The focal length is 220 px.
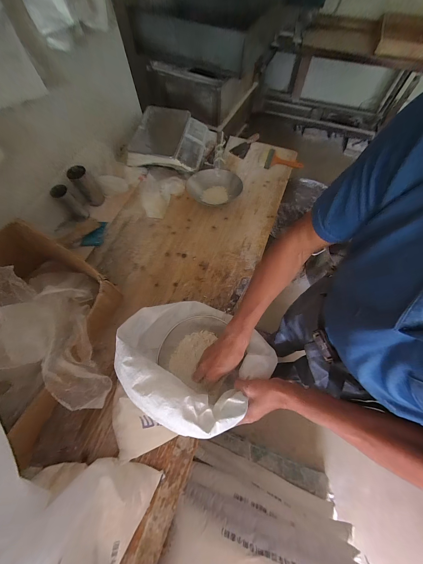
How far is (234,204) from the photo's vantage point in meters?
0.963

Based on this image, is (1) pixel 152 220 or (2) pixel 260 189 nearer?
(1) pixel 152 220

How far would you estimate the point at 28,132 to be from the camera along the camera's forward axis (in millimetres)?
708

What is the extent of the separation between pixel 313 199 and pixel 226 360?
136.1cm

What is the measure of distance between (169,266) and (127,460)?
609 mm

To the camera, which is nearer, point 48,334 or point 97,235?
point 48,334

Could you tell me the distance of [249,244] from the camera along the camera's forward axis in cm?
88.5

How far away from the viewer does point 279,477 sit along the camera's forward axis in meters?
1.052

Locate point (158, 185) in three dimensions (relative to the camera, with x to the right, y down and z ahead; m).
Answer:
(-0.228, -0.414, 0.928)

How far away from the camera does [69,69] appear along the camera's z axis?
2.719 feet

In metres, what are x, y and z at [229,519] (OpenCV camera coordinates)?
(0.056, 0.744, 0.676)

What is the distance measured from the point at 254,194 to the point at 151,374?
34.32 inches

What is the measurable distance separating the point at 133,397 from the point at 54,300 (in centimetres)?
32.1

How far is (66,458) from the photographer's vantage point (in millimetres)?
601

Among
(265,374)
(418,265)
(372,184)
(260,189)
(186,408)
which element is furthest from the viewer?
(260,189)

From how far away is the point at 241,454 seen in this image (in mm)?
1108

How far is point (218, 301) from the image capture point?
0.792 m

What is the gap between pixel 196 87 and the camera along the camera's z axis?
1.448 metres

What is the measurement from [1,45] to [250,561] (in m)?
1.498

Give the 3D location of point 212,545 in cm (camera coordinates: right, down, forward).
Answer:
(0.1, 73.1, 59.9)

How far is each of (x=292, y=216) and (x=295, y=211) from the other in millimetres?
44

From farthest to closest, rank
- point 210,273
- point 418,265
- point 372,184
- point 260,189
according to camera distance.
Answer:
point 260,189 → point 210,273 → point 372,184 → point 418,265

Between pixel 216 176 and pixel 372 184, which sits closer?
pixel 372 184
